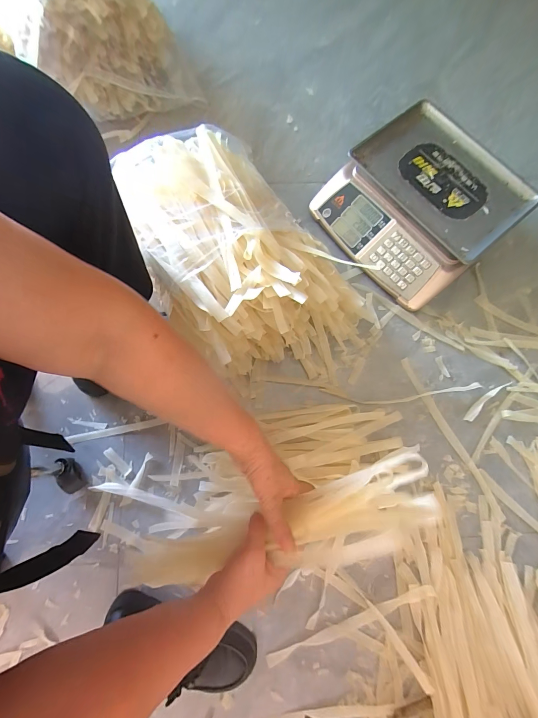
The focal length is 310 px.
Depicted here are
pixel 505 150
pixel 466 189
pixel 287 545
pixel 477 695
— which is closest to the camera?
pixel 287 545

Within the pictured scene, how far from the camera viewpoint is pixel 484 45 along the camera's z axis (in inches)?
34.49

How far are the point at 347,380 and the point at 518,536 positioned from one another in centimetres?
42.2

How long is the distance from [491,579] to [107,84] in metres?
1.263

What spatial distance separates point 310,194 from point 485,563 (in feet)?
2.730

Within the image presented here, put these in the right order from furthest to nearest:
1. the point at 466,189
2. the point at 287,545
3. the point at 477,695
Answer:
the point at 466,189 > the point at 477,695 > the point at 287,545

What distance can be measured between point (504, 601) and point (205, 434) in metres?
0.615

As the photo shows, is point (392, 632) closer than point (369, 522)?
No

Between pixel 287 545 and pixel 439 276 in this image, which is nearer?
pixel 287 545

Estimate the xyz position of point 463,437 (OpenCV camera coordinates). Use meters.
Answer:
(0.389, 0.157, 0.642)

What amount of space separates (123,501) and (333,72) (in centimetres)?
112.1

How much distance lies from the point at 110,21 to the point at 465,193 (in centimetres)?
81.7

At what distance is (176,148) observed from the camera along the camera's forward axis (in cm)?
50.1

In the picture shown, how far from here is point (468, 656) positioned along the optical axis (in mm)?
518

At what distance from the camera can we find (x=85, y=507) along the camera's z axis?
573 mm

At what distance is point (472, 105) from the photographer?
0.862m

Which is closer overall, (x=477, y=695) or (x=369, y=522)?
(x=369, y=522)

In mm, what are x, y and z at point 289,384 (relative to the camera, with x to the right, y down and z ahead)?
(41, 52, 640)

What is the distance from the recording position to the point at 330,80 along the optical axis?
0.814 meters

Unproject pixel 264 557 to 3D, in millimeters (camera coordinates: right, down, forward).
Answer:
(-6, 224, 357)

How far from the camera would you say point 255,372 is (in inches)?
25.02

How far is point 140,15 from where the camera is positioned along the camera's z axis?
0.649 meters

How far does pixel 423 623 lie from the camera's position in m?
0.544
